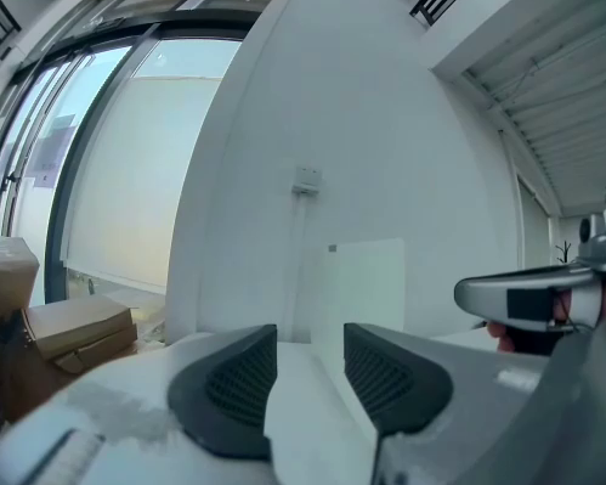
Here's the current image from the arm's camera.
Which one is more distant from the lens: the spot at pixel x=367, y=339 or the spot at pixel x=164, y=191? spot at pixel x=164, y=191
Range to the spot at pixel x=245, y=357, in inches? 2.7
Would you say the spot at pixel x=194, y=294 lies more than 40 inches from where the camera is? no
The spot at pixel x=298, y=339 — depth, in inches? 21.7
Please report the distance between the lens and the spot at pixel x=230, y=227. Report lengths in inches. 20.5
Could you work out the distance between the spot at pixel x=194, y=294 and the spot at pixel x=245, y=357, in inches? 20.0
